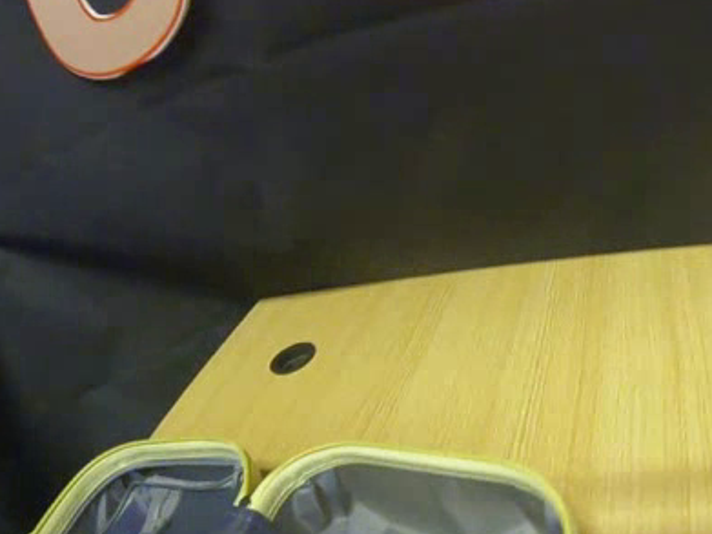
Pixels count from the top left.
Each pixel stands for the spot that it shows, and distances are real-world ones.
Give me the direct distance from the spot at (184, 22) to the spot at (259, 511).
about 46.7 cm
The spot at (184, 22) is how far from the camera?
about 49.4 cm
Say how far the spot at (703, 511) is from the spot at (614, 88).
about 36.1 cm
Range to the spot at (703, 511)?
about 27.0 cm
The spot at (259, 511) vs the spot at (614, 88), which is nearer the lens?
the spot at (259, 511)
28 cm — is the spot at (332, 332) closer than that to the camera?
no
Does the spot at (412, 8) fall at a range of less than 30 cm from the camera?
no
